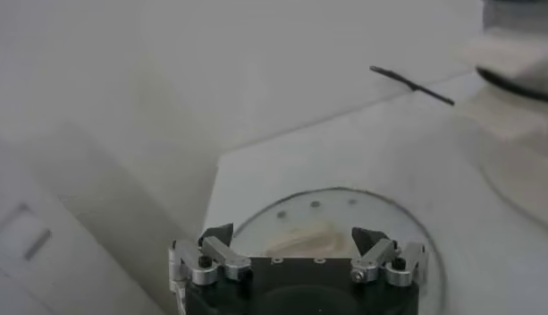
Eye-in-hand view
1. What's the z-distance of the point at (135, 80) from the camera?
58.8 cm.
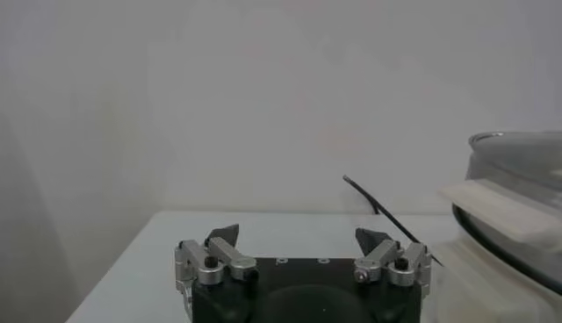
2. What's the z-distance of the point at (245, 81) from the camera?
51.8 cm.
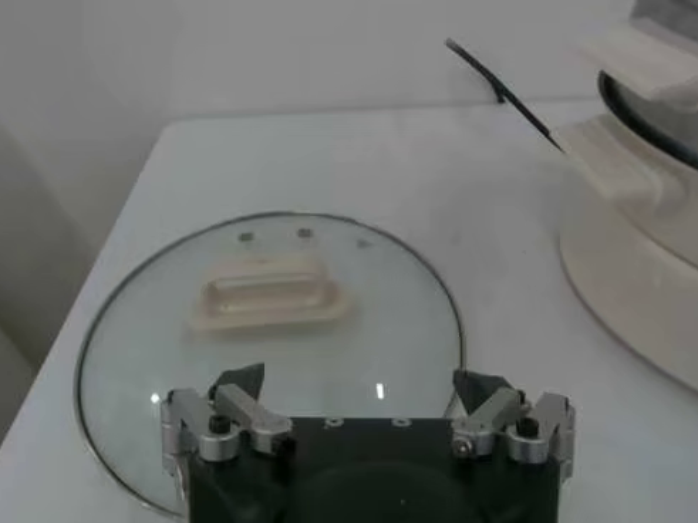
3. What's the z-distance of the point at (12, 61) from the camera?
55.2 cm.
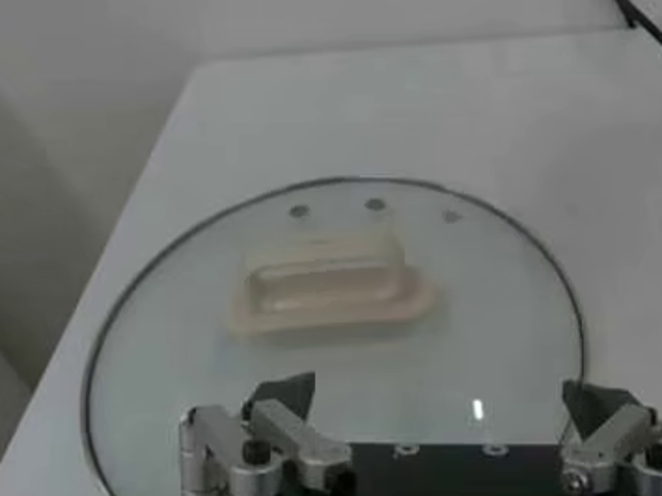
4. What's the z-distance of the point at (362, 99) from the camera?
55.8 cm.
